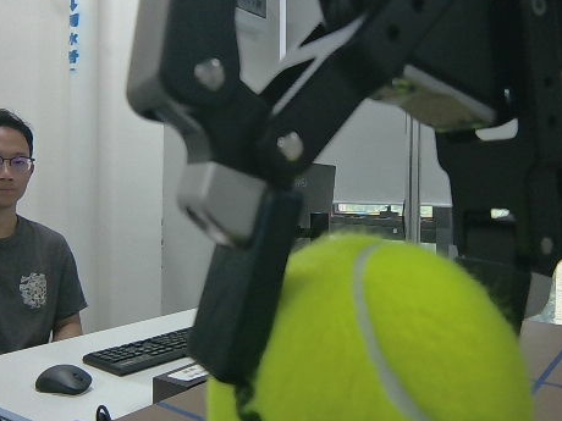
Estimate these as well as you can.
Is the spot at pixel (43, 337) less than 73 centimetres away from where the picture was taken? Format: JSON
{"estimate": false}
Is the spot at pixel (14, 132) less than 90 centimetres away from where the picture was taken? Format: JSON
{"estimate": false}
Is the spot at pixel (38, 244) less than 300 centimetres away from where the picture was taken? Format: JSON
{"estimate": true}
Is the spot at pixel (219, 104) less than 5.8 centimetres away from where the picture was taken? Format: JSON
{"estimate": false}
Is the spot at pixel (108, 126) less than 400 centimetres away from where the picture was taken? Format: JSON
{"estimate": true}
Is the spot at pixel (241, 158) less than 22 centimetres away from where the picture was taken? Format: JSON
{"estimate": true}
